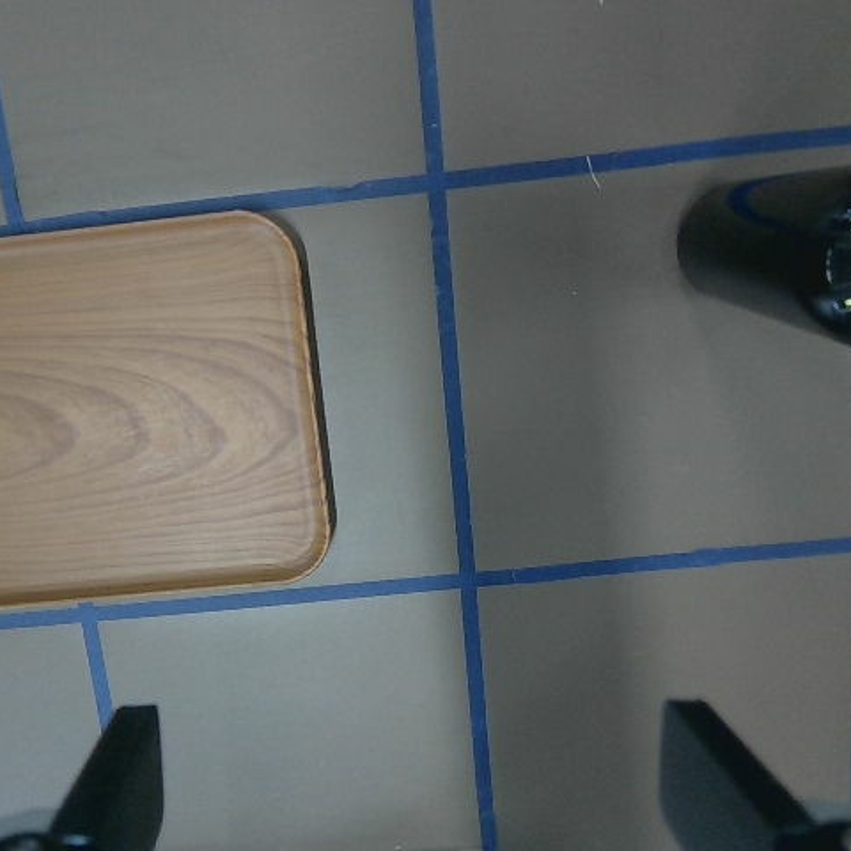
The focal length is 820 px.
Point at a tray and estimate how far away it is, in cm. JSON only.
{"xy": [66, 415], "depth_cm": 49.3}
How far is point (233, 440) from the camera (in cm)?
49.3
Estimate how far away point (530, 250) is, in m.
0.466
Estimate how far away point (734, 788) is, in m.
0.119
